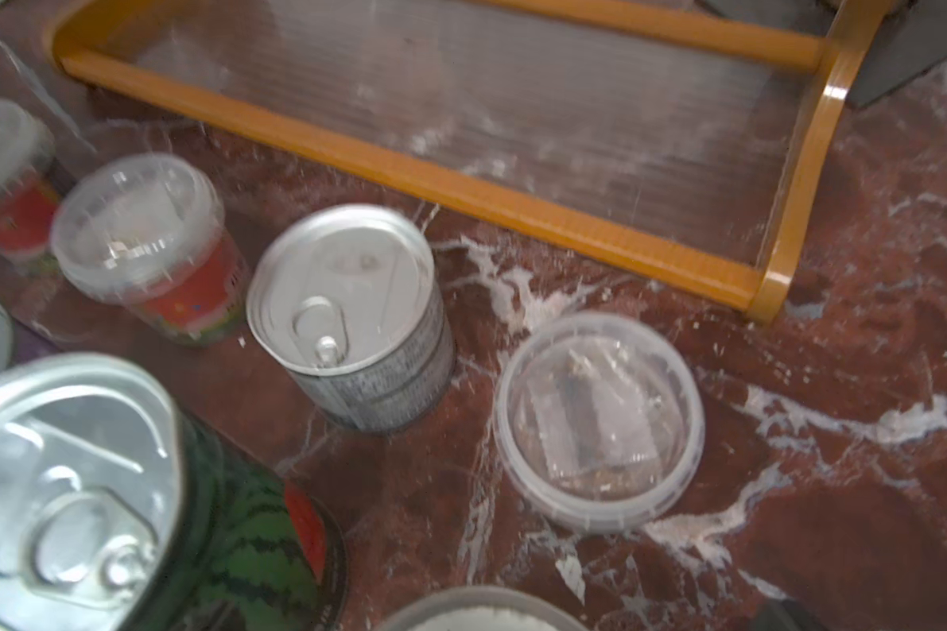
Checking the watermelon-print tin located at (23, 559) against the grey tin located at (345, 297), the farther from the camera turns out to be the grey tin.
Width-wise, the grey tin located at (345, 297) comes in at 2.8 in.
